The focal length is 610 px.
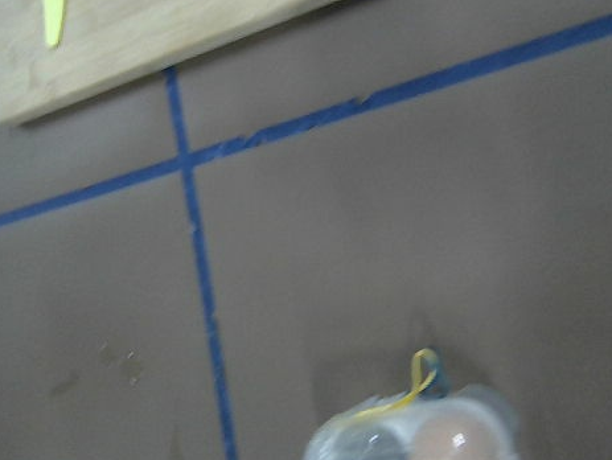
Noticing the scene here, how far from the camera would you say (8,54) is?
18.41 inches

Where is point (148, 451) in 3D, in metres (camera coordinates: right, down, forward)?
(-0.111, 0.156, 0.440)

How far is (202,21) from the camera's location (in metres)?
0.38

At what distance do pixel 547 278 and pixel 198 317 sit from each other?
0.731ft

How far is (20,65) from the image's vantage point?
0.46 meters

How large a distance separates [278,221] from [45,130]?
21.9cm

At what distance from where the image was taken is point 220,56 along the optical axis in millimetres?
396

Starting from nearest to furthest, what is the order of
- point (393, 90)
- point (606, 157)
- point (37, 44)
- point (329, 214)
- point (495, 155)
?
point (606, 157) → point (495, 155) → point (393, 90) → point (329, 214) → point (37, 44)

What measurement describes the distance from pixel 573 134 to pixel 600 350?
0.11m

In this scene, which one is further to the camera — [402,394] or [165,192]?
[165,192]

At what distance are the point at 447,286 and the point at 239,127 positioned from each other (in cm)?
16.4

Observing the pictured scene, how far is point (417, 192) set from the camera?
341mm

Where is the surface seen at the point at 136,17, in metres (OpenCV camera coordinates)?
(-0.114, -0.143, 0.405)

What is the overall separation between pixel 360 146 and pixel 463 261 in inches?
3.46

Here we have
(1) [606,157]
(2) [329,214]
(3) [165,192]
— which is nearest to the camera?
(1) [606,157]

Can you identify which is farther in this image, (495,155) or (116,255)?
(116,255)

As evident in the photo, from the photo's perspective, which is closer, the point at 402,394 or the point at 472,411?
the point at 472,411

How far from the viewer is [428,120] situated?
0.34 meters

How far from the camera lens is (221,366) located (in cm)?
40.8

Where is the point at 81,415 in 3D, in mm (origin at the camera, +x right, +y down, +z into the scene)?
(-169, 140, 470)

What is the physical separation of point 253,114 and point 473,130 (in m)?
0.14

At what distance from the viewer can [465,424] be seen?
0.29 metres

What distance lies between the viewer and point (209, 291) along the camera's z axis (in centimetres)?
40.9
